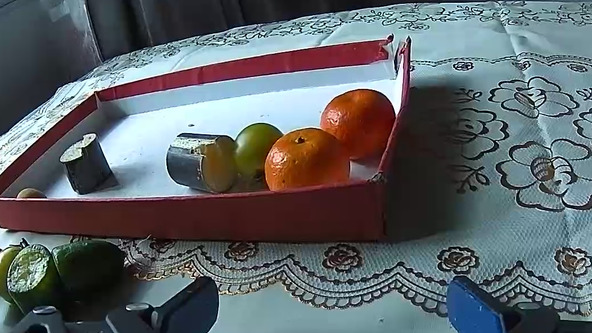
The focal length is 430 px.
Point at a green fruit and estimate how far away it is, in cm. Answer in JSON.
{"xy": [253, 142], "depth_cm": 24.0}
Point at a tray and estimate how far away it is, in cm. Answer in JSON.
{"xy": [285, 89], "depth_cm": 35.6}
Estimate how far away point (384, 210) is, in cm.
18.9
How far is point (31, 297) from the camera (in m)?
0.167
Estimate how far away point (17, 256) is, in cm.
18.0
